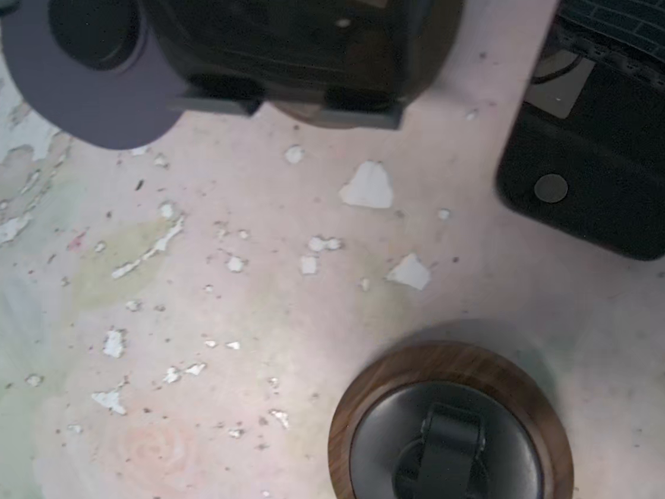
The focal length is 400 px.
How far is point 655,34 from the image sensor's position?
131 mm

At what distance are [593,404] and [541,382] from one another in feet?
0.074

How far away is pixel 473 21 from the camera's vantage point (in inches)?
5.97

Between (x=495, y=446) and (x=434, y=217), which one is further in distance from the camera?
(x=434, y=217)

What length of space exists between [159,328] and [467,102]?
152mm

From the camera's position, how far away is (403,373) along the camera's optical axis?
0.428ft

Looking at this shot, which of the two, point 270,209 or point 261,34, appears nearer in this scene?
point 261,34

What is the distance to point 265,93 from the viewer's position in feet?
0.419

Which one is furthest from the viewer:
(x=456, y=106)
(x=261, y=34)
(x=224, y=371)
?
(x=224, y=371)

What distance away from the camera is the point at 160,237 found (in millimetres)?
184

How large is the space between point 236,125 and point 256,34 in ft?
0.201

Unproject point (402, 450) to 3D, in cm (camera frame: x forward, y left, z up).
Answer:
(12.4, -2.3, -6.2)

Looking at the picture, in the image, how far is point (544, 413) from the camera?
0.385ft

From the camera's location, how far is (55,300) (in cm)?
19.7

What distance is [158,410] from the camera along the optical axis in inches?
7.30

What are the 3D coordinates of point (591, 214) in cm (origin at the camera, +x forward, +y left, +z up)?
(13.5, -9.6, 1.2)

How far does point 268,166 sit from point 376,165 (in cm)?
4.3

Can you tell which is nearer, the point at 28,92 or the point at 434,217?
the point at 434,217

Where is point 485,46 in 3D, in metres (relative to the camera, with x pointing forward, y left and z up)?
(0.150, -0.058, 0.070)

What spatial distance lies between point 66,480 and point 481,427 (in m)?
0.190

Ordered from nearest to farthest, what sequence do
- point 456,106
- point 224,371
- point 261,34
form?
1. point 261,34
2. point 456,106
3. point 224,371

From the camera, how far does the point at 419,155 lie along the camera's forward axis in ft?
0.514

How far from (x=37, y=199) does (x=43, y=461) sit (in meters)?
0.108
